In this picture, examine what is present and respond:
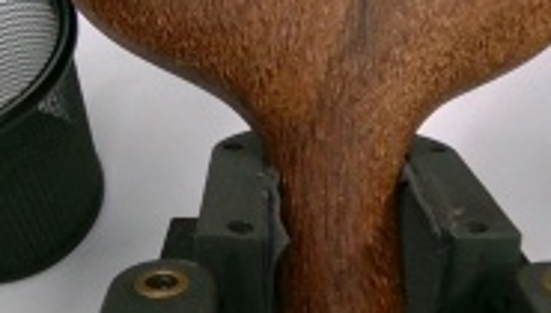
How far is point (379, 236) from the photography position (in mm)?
87

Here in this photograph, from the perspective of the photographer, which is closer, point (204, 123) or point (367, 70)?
point (367, 70)

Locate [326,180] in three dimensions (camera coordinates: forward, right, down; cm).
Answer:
(8.6, 0.7, 0.3)

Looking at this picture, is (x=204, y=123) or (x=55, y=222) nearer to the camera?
(x=55, y=222)

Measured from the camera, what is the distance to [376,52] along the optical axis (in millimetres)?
86

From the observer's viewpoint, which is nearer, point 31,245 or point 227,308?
point 227,308

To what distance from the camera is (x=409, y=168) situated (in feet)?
0.302

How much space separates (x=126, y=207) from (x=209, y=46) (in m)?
0.198

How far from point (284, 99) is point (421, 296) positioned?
0.032 metres

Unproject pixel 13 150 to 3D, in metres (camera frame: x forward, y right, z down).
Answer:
(0.196, -0.079, -0.002)

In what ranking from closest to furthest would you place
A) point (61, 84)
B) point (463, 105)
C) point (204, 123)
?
point (61, 84)
point (204, 123)
point (463, 105)

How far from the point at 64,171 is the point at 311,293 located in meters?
0.165

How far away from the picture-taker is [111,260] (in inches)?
10.30

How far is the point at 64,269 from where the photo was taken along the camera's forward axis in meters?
0.258

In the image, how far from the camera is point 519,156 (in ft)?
1.020

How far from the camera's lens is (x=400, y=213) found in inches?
3.52

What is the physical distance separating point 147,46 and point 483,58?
4.6 centimetres

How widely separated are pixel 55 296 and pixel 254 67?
194 mm

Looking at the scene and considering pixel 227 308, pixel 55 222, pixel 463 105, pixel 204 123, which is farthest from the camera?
pixel 463 105

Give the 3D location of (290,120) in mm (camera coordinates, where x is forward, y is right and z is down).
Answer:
(89, 2, -5)

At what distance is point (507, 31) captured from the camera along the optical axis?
8.8cm

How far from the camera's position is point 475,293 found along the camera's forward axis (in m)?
0.077
